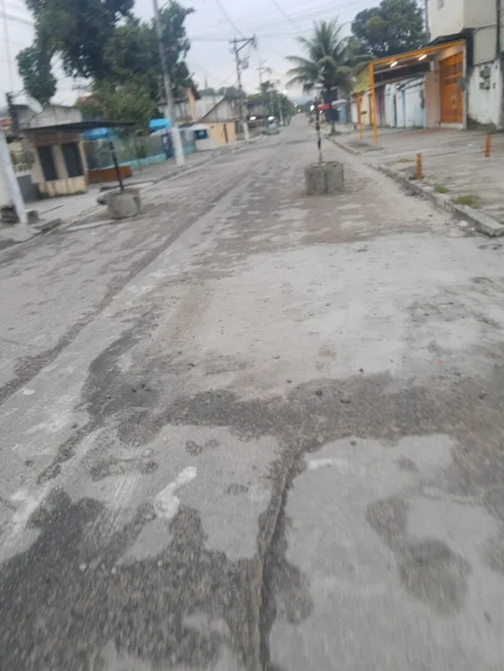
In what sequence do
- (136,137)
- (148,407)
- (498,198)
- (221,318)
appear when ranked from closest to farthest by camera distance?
1. (148,407)
2. (221,318)
3. (498,198)
4. (136,137)

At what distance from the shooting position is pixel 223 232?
10.1m

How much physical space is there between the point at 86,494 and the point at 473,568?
1.99 metres

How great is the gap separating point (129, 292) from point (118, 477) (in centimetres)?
420

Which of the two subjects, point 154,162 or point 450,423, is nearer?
point 450,423

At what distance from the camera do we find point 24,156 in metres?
22.2

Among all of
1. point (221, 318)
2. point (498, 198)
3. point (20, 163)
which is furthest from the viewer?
point (20, 163)

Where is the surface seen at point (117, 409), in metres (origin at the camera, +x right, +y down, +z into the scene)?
(-0.97, 0.54, 3.95)

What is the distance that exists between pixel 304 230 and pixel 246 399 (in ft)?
19.0

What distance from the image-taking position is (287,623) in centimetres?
210

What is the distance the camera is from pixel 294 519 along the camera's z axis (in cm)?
262

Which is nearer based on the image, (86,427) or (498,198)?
(86,427)

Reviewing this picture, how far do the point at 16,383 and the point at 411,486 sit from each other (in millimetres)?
3429

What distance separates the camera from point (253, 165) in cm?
2533

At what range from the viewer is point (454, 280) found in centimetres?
572

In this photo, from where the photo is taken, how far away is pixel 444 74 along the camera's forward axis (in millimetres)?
27922

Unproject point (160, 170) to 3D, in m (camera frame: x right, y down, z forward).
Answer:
(-5.28, -9.52, 31.41)

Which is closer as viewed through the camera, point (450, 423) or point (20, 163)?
point (450, 423)

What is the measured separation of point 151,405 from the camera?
3.93 meters

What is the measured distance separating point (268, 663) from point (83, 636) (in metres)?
0.74

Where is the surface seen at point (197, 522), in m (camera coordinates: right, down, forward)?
(-0.27, 0.92, 2.69)

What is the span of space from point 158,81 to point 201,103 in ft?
97.3

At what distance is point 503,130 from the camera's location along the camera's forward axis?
2111 cm
